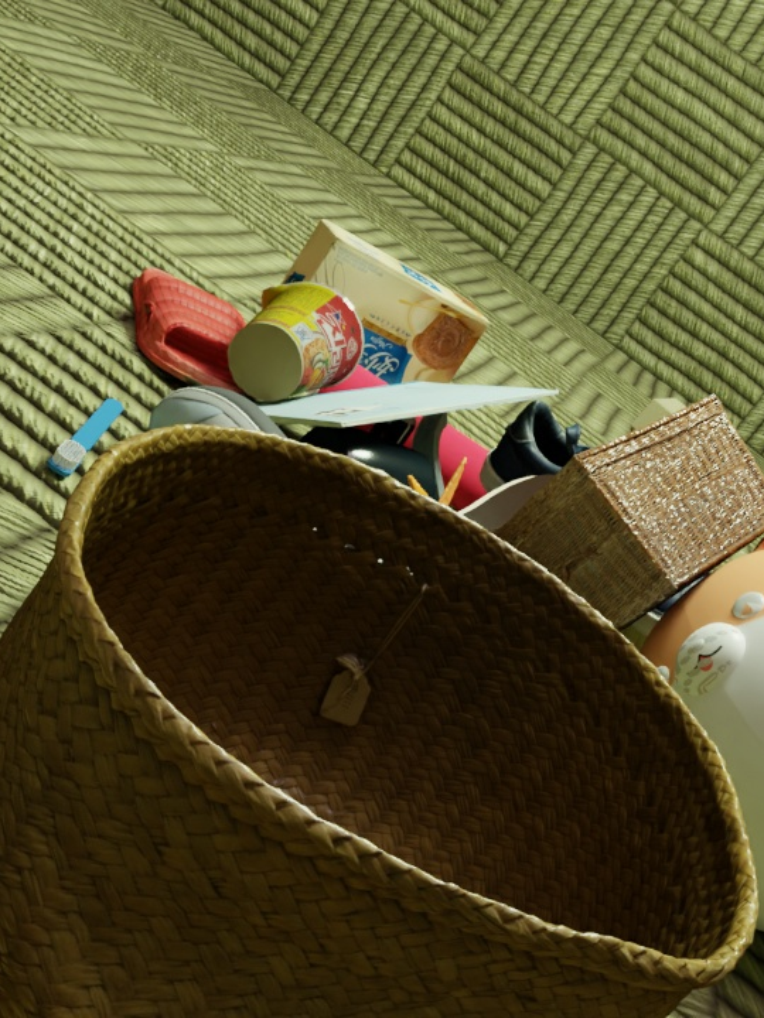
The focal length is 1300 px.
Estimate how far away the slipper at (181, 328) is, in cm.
118.5
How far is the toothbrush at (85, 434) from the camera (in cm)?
91.4
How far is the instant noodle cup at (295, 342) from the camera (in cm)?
112.8
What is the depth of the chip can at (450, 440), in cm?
126.8
